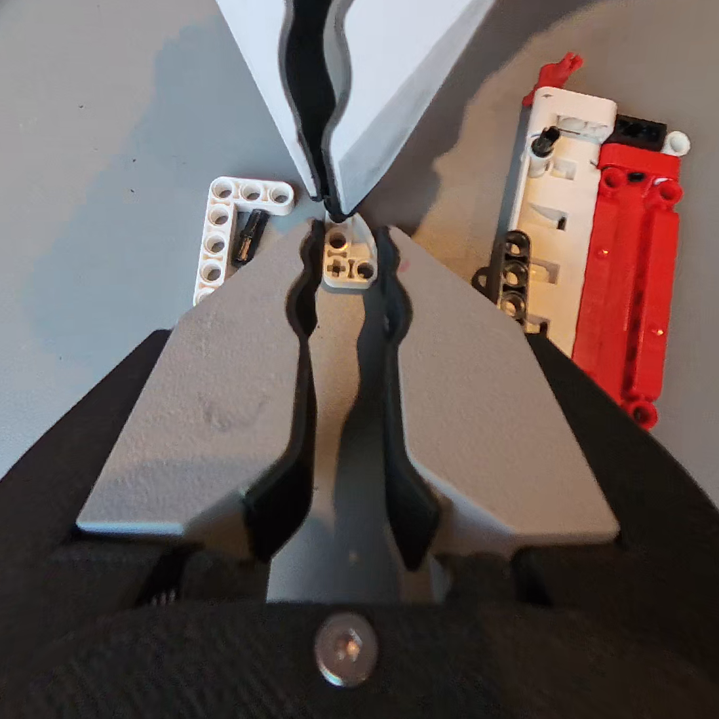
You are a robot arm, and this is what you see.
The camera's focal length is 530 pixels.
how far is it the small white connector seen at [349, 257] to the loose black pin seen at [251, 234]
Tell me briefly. Around 0.028 m.
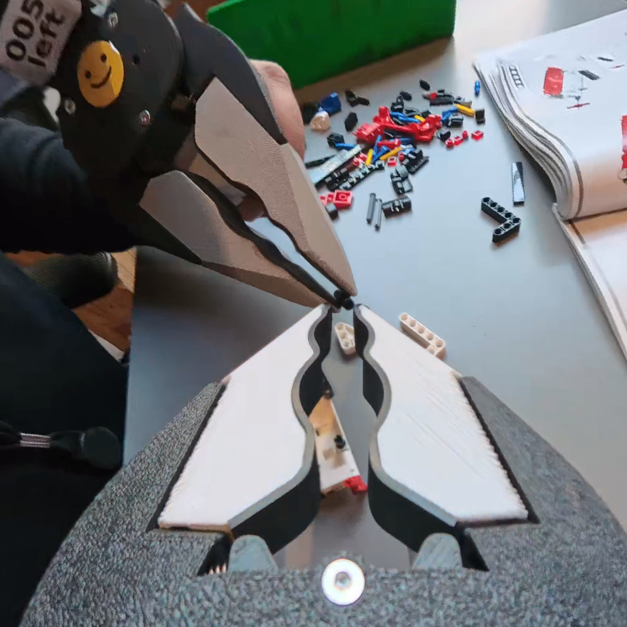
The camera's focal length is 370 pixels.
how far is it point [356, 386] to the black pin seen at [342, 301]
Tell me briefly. Around 0.101 m.
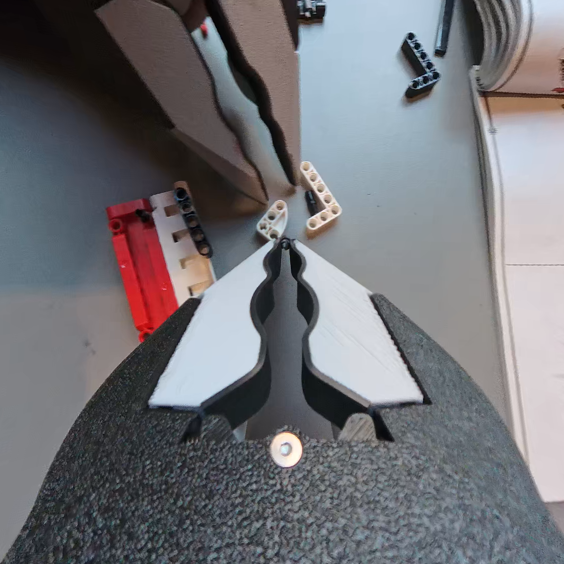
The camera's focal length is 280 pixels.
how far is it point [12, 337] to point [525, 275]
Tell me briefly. Around 0.300 m.
